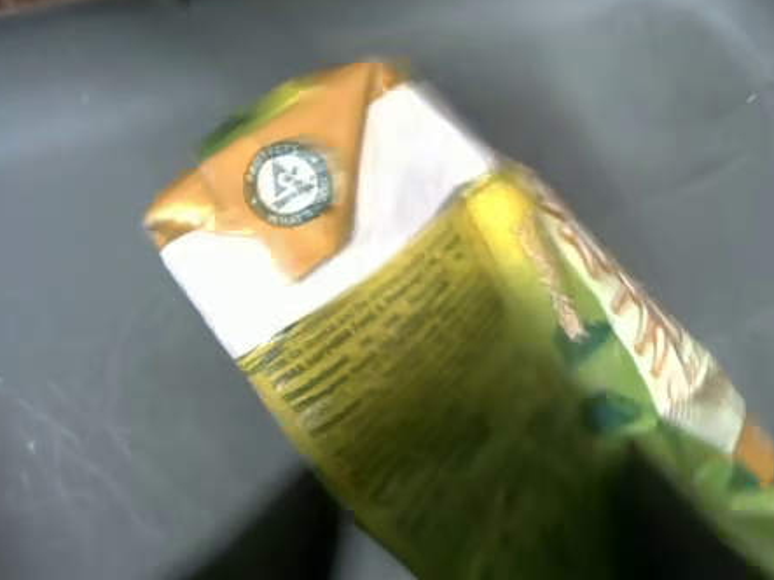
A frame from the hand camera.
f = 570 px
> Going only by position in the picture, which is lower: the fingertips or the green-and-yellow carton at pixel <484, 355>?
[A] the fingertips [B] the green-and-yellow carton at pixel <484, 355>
A
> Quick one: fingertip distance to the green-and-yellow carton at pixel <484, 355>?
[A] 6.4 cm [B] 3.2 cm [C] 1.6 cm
B
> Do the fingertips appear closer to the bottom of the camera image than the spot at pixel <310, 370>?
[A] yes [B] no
A
